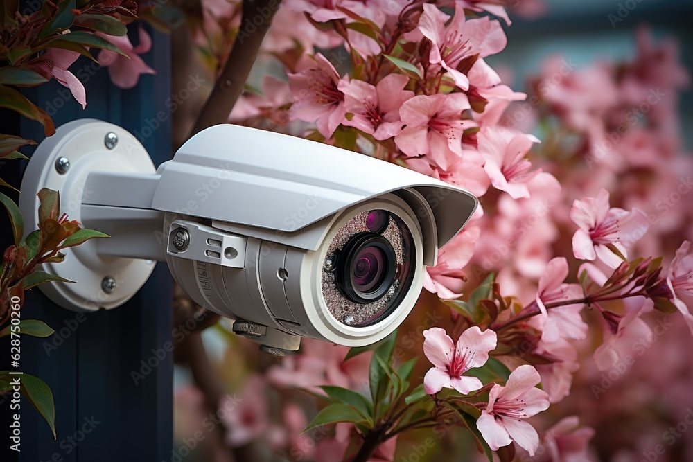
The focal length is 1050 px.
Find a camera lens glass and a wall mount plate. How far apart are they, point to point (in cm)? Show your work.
Camera lens glass: pixel (368, 268), depth ≈ 42.9 cm
Wall mount plate: pixel (71, 181), depth ≈ 47.4 cm
Difference across the image ≈ 13.8 cm
Depth difference = 47.4 - 42.9 = 4.5 cm
Distance = √(difference across the image² + depth difference²) = √(13.8² + 4.5²) = 14.5 cm
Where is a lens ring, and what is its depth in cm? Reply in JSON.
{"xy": [368, 269], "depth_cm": 42.9}
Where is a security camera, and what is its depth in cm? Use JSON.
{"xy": [248, 227], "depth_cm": 41.0}
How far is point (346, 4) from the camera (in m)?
0.500
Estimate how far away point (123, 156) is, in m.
0.507
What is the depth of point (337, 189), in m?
0.398
